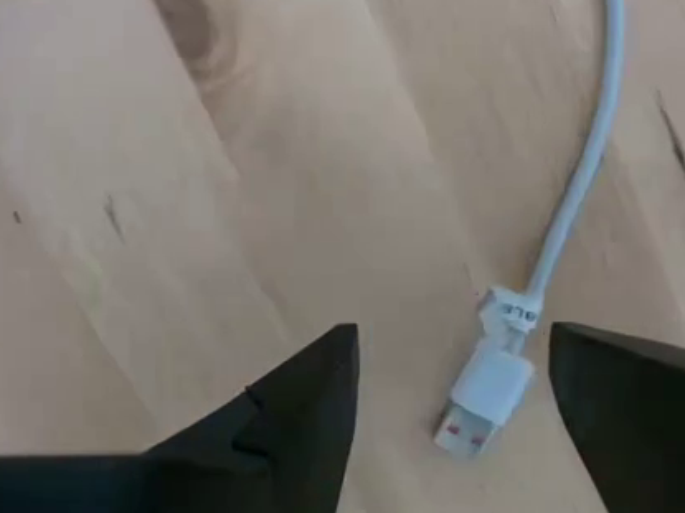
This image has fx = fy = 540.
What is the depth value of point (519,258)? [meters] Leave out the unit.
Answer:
0.123
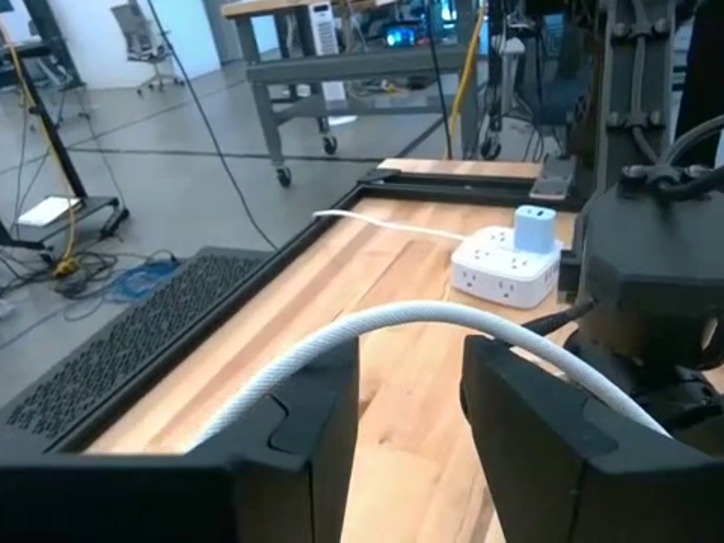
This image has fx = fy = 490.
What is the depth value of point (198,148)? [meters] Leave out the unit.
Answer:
4.010
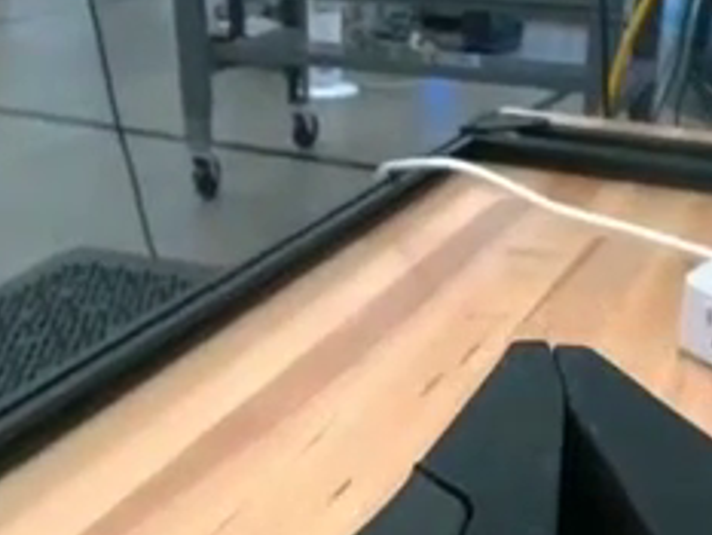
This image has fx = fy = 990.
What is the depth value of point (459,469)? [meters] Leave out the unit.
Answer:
0.075
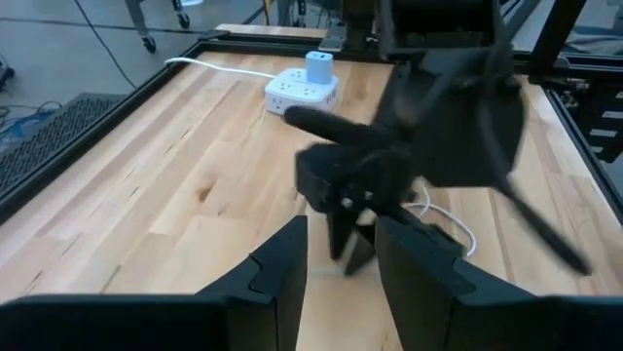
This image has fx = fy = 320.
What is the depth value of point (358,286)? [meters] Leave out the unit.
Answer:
0.329
